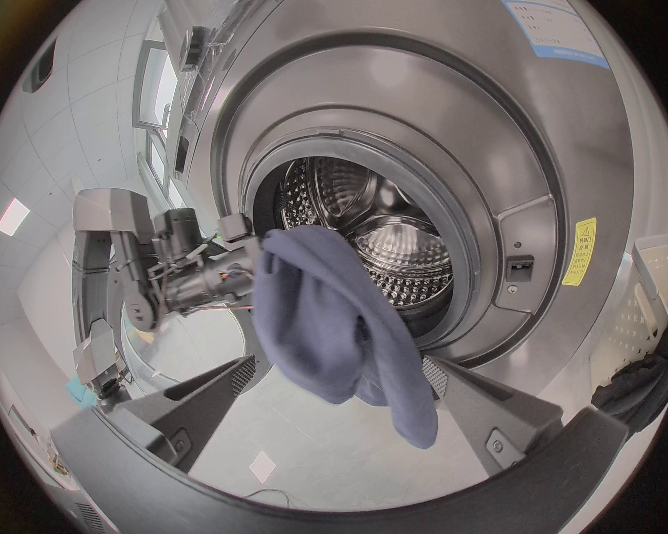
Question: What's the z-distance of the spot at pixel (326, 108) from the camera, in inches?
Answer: about 4.2 inches

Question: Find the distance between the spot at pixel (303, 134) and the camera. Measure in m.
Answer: about 0.125 meters

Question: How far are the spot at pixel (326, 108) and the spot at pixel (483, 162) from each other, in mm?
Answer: about 113 millimeters

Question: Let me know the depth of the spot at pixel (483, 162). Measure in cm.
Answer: about 8.0 centimeters

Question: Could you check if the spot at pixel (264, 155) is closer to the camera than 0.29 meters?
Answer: yes

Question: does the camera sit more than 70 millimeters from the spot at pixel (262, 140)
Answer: yes

